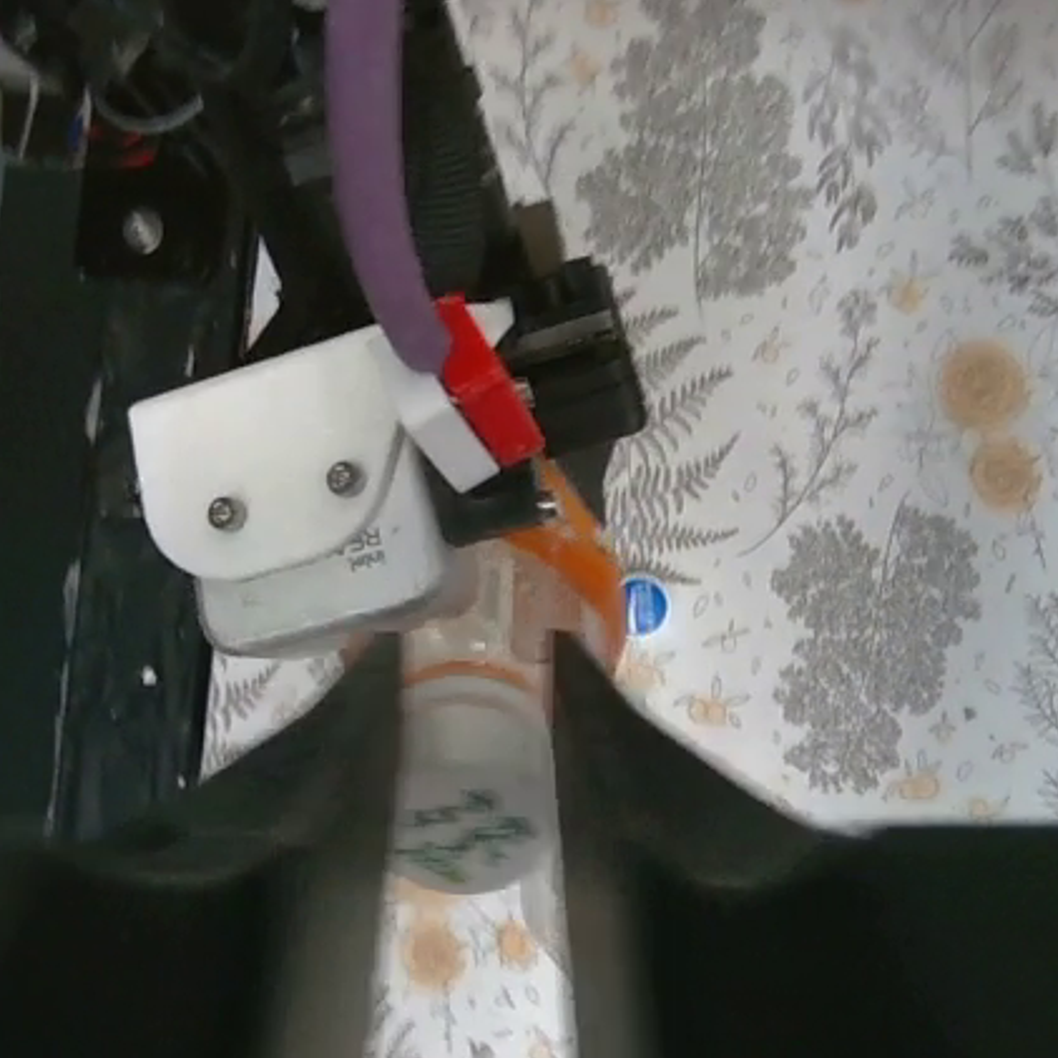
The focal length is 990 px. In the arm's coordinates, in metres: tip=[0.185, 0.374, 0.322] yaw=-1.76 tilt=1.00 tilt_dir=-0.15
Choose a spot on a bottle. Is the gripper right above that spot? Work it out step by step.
Bottle: pixel (476, 807)
Where the gripper would land: (481, 655)
Error right in the picture ≈ 0.000 m
Error up in the picture ≈ -0.022 m
Picture right, in the arm's axes = (cos(yaw), sin(yaw)) = (cos(-1.76), sin(-1.76)) = (-0.188, -0.982)
Picture up, in the arm's axes = (-sin(yaw), cos(yaw)) = (0.982, -0.188)
Move = error right · picture right + error up · picture up = 0.000 · (-0.188, -0.982) + (-0.022) · (0.982, -0.188) = (-0.022, 0.004) m
New position = tip + move = (0.185, 0.374) + (-0.022, 0.004) = (0.163, 0.378) m
Distance to move = √((-0.022)² + 0.004²) = 0.022 m
Lined up (within 0.02 m)? 0.022 ≥ 0.02, so no
